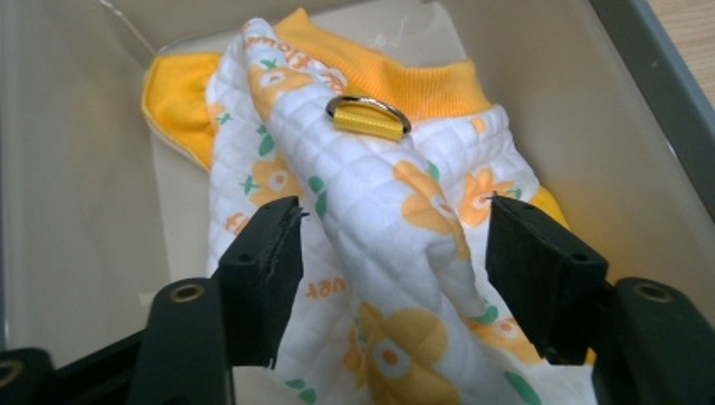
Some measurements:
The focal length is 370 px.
(1) What is the Euclidean distance between pixel <221, 232> and the garment seen at <380, 220>? Roughly is fine. Tell me briefly.
Solution: The vector from pixel <221, 232> to the garment seen at <380, 220> has a length of 9 cm.
(2) the depth at the garment seen at <380, 220>? Roughly is fine. Tell me briefly.
Solution: The camera is separated from the garment seen at <380, 220> by 8 cm.
(3) In the actual world, pixel <123, 80> is how far from pixel <410, 385>? Roughly is fine. Tell me briefly.
Solution: As the crow flies, pixel <123, 80> to pixel <410, 385> is 18 cm.
(4) How far back from the lens is pixel <43, 151>? Roughly is fine. Tell me briefly.
Solution: Looking through the camera, pixel <43, 151> is about 11 cm away.
(5) the depth at pixel <221, 232>? Roughly is fine. Tell me briefly.
Solution: From the lens, pixel <221, 232> is about 15 cm away.
(6) How far does pixel <410, 385> lie from the point of view of this shot? Roughly is fine. Tell me briefly.
Solution: The depth of pixel <410, 385> is 8 cm.
(7) Need depth of pixel <68, 196> from the camera. Roughly is fine. Tell me briefly.
Solution: The distance between the lens and pixel <68, 196> is 12 cm.
